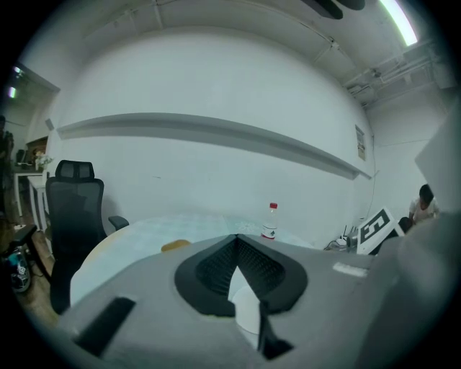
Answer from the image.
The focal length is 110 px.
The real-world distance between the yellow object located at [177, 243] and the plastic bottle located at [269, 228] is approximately 374 mm.
